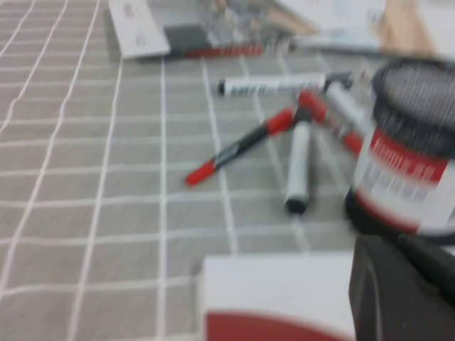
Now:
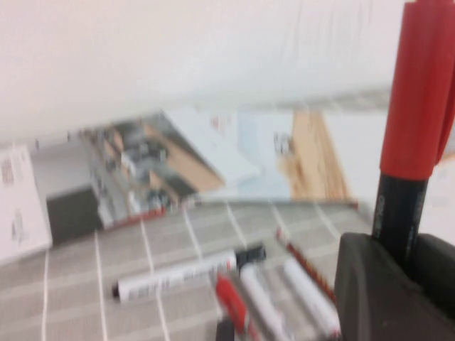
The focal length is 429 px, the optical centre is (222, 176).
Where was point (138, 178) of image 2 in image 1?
[240, 23]
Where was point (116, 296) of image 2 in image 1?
[221, 92]
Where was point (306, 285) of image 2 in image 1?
hidden
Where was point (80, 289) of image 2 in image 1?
[191, 85]
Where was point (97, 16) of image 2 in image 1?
out of view
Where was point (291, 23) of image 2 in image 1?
out of view
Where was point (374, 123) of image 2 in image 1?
out of view
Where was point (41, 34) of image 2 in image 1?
out of view
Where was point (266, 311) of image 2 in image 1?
[349, 108]
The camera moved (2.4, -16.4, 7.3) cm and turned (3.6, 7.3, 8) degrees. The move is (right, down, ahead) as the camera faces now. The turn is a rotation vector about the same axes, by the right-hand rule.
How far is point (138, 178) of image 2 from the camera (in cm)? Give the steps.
Match in image 1: (240, 23)
Lens distortion: small
Without the rotation = (240, 23) rotated by (-3.6, -7.3, -8) degrees = (166, 55)
Shift in y = 55 - 178 = -123 px
Pixels from centre = 55 - 176 = -121 px
Depth = (focal length * move down - pixels from centre * move ahead) / shift = (429 * (-16.4) - (-121) * 7.3) / (-123) = (-7035.6 - (-883.3)) / (-123) = -6152.3 / (-123) = 50.0 cm
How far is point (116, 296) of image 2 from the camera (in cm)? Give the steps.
Match in image 1: (221, 92)
Lens distortion: small
Without the rotation = (221, 92) rotated by (-3.6, -7.3, -8) degrees = (157, 124)
Shift in y = 124 - 296 = -172 px
Pixels from centre = 124 - 176 = -52 px
Depth = (focal length * move down - pixels from centre * move ahead) / shift = (429 * (-16.4) - (-52) * 7.3) / (-172) = (-7035.6 - (-379.6)) / (-172) = -6656 / (-172) = 38.7 cm
